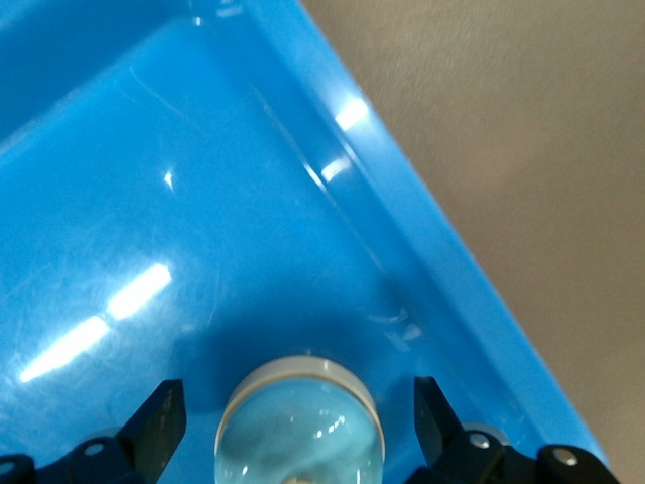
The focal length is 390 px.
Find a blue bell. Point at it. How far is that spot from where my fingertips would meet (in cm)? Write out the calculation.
Where the fingertips would meet: at (298, 385), depth: about 16.4 cm
Blue bell: at (299, 428), depth: about 13.7 cm
Forward = object depth - fingertip depth = 13.7 - 16.4 = -2.7 cm
Right of the fingertips: about 0.2 cm
Down from the fingertips: about 0.5 cm
Straight-line distance = sqrt(forward^2 + right^2 + down^2) = sqrt((-2.7)^2 + 0.2^2 + 0.5^2) = 2.8 cm
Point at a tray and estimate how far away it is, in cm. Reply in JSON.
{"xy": [251, 201], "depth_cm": 15.1}
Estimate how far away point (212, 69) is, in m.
0.146
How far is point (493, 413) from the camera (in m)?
0.153
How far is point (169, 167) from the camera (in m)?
0.149
